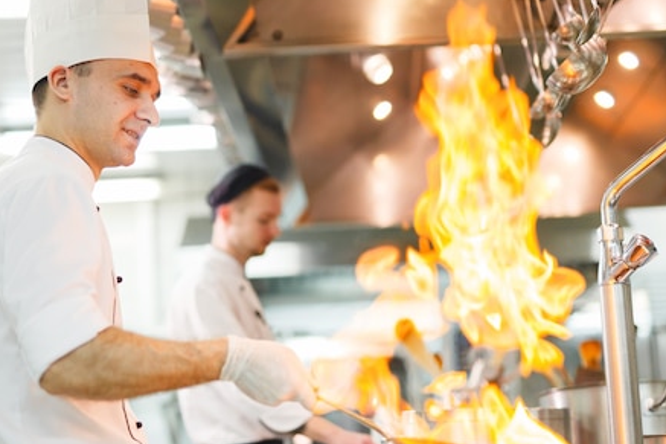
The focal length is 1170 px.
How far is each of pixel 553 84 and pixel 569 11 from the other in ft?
0.51

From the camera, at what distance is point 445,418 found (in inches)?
79.5

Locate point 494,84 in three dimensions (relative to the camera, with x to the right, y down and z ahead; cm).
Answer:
(43, -36, 309)

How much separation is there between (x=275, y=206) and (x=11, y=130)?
3790 mm

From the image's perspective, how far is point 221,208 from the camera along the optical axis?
3.70 meters

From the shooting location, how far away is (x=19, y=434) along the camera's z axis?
60.5 inches

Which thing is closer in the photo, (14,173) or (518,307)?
(14,173)

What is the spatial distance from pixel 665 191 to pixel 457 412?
2.60 m

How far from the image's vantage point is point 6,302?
1.54m

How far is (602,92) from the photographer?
3.47 m

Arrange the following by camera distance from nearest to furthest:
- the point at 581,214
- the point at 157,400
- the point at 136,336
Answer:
the point at 136,336, the point at 581,214, the point at 157,400

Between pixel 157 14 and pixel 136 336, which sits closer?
pixel 136 336

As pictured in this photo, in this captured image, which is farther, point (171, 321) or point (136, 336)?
point (171, 321)

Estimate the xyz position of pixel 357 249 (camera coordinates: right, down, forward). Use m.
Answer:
(0.11, 0.12, 5.26)

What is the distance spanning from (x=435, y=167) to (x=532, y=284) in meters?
1.31

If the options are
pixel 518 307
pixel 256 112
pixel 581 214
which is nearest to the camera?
pixel 518 307

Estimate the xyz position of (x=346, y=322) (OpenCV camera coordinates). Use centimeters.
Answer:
(7, 49, 569)

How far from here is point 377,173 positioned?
13.7 feet

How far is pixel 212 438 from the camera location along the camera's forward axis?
11.0 feet

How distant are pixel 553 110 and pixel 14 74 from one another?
14.4 ft

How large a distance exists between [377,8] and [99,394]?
1518 millimetres

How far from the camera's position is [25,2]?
4.92m

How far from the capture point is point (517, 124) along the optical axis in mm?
3160
